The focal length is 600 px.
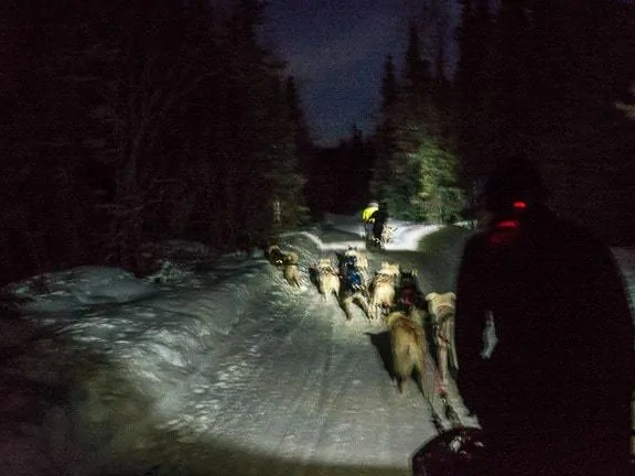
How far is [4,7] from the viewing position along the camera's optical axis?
25.1 feet

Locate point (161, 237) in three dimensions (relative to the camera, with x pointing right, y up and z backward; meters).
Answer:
(-5.89, 0.02, -22.85)

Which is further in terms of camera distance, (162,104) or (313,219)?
(313,219)

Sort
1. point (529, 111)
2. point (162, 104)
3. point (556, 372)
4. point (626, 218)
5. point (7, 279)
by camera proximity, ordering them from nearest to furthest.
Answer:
1. point (556, 372)
2. point (7, 279)
3. point (162, 104)
4. point (626, 218)
5. point (529, 111)

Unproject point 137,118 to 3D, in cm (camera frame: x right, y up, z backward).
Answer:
(-462, 307, -1554)

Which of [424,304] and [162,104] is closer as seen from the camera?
[424,304]

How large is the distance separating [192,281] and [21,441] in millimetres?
8695

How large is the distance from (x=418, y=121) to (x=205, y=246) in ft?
65.4

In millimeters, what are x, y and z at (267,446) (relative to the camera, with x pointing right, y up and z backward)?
(-487, -2029, -5869)

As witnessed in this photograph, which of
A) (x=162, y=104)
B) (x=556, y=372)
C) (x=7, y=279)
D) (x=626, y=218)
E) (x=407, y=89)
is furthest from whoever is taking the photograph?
(x=407, y=89)

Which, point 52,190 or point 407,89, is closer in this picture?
point 52,190

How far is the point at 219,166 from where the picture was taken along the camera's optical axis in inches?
891

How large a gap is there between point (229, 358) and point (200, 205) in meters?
15.7

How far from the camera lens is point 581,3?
942 inches

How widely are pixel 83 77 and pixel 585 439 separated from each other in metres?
9.49

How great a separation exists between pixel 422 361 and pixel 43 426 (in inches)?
165

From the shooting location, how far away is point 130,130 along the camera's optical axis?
50.6 ft

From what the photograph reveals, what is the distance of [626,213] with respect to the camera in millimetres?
22763

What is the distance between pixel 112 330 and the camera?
8924mm

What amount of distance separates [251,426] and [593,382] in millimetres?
4745

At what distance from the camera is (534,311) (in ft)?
7.63

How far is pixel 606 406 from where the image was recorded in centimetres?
224

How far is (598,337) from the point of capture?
7.43 feet
